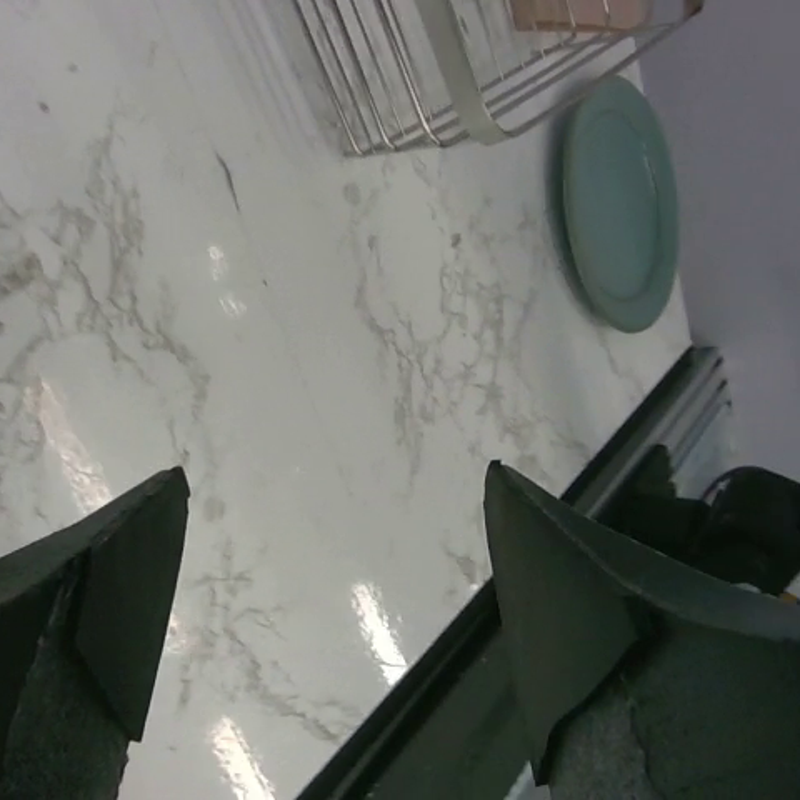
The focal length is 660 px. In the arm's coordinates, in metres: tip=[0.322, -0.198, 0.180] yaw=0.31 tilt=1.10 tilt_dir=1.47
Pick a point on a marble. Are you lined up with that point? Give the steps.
Marble: pixel (99, 262)
Going straight down, the gripper lands at: (102, 469)
Gap right in the picture ~ -0.004 m
Gap up in the picture ~ 0.089 m
Picture right, in the arm's axes = (cos(yaw), sin(yaw)) = (cos(0.31), sin(0.31)) = (0.952, 0.305)
Picture up, in the arm's axes = (-sin(yaw), cos(yaw)) = (-0.305, 0.952)
Move = gap right * picture right + gap up * picture up = -0.004 * (0.952, 0.305) + 0.089 * (-0.305, 0.952) = (-0.031, 0.084) m
Goal = tip + move = (0.322, -0.198) + (-0.031, 0.084) = (0.291, -0.114) m
Length of the move = sqrt((-0.031)**2 + 0.084**2) = 0.090 m
Lined up (within 0.02 m)? 0.090 >= 0.02, so no
